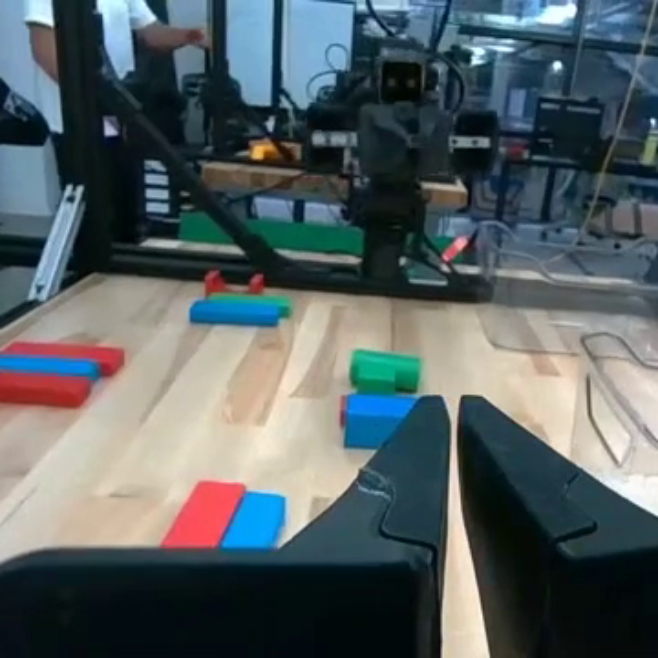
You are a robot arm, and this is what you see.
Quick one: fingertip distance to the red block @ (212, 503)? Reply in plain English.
Approximately 10.5 in.
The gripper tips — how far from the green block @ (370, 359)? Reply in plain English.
It's 13.9 in.
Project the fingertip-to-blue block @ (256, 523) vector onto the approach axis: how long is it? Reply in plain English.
6.6 in forward.
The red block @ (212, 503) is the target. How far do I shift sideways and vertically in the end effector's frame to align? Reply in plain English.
The gripper should go 4.7 in left and 6.2 in down.
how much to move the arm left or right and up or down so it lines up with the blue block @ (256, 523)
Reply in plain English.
Approximately 3.6 in left and 6.3 in down.
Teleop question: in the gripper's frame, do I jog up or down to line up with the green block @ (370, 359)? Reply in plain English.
Shift down.
